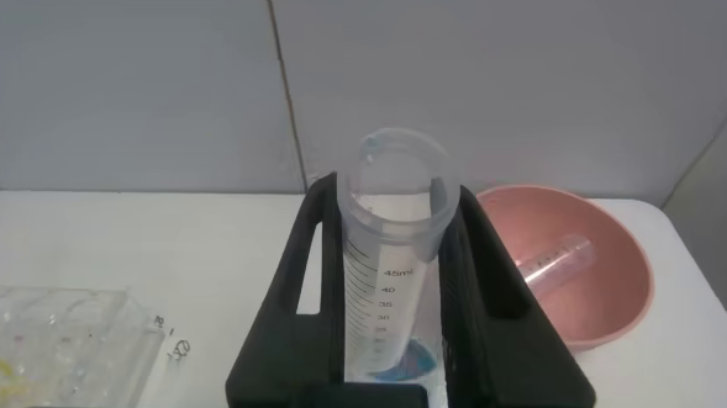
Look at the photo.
So how far is the spot at (485, 56) from the tube at (390, 259)? Give it in inches.
Answer:
11.3 inches
So how far is the spot at (398, 248) from the spot at (100, 318)? Give it in inches.
Answer:
11.0 inches
So how far is the spot at (415, 35) from the spot at (649, 388)? Give it in inches.
Answer:
13.1 inches
So how far is the spot at (514, 62) from the spot at (621, 36)? Give it in inches.
Answer:
3.2 inches
Say the depth of the tube at (390, 259). Give it in inches.
Answer:
Around 4.2 inches.
the depth at the spot at (100, 318)? Give it in inches.
Answer:
Maybe 11.2 inches.
Which object has the greater depth, the spot at (398, 248) or the spot at (649, 388)?
Answer:
The spot at (649, 388) sits farther back.
